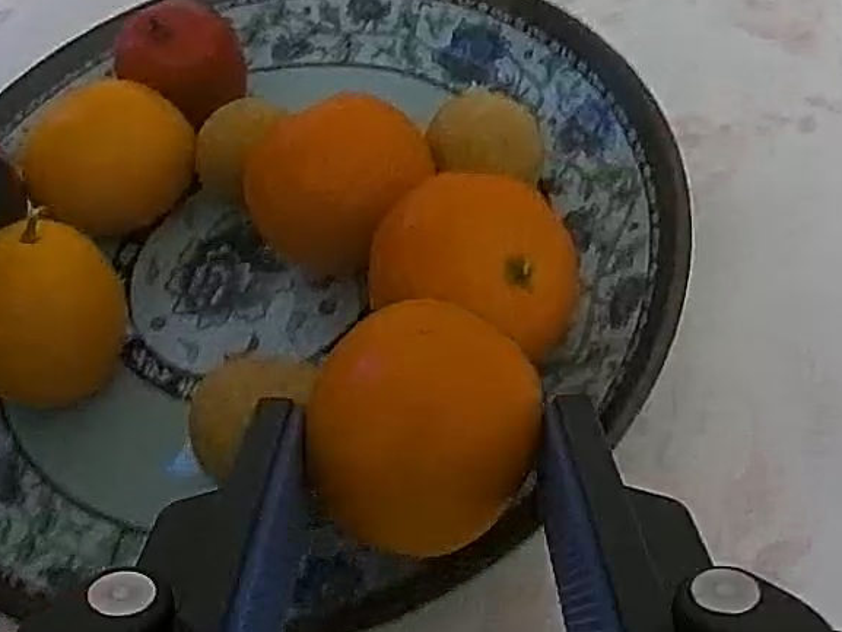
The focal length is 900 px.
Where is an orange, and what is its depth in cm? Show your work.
Pixel: (480, 243)
Endpoints: (382, 221), (578, 289)
Apparent size = sqrt((578 - 382)^2 + (289 - 221)^2) = 207 px
Physical size: about 3.4 cm
Distance = focal length * physical size / apparent size = 900 * 3.4 / 207 = 14.8 cm
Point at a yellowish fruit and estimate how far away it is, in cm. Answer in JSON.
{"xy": [237, 374], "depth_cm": 13.9}
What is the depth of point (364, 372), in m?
0.11
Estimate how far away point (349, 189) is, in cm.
15.8
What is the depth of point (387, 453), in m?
0.11
